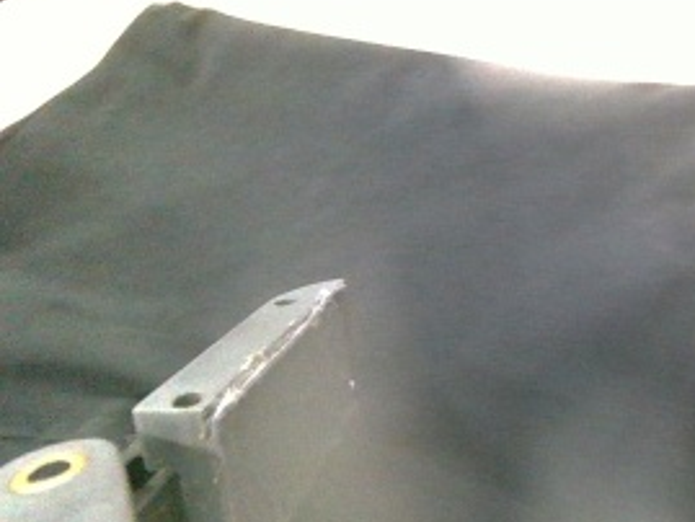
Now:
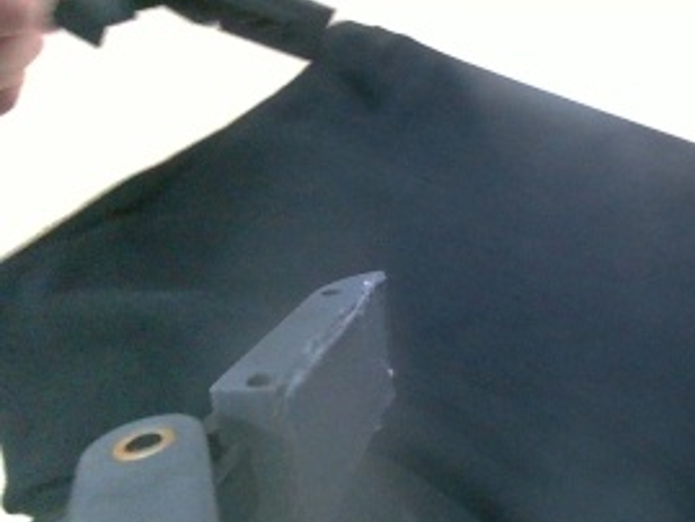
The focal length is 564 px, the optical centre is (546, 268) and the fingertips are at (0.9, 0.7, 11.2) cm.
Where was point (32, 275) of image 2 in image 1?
out of view
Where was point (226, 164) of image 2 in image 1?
[29, 157]
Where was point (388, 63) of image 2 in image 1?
[192, 38]
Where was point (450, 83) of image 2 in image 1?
[257, 47]
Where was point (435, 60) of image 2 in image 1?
[239, 28]
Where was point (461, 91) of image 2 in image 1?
[268, 53]
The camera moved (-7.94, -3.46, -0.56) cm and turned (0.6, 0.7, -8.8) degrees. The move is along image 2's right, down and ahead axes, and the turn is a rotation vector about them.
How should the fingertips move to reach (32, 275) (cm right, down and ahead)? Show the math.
In image 1: out of view, so can't triangulate
Depth ~ 21.2 cm
Right of the camera ~ -19.6 cm
Down from the camera ~ 0.3 cm
Offset = (right, down, depth) - fingertips = (-19.6, 0.3, 21.2) - (0.9, 0.7, 11.2) = (-20.5, -0.4, 10.0) cm
Between the fingers? no
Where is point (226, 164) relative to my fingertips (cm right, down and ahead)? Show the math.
In image 1: (29, 157)
Lens distortion: small
Corrected for the turn = (29, 157) rotated by (-0.6, -0.7, 8.8) degrees = (41, 83)
Shift in x = 41 - 226 = -185 px
Pixels from centre = 41 - 546 = -505 px
Depth = (focal length * move right - pixels from centre * move ahead) / shift = (564 * (-7.94) - (-505) * (-0.56)) / (-185) = (-4478.16 - 282.8) / (-185) = -4760.96 / (-185) = 25.7 cm
Right of the camera ~ -14.8 cm
Down from the camera ~ -4.8 cm
Offset = (right, down, depth) - fingertips = (-14.8, -4.8, 25.7) - (0.9, 0.7, 11.2) = (-15.7, -5.5, 14.5) cm
Between the fingers? no
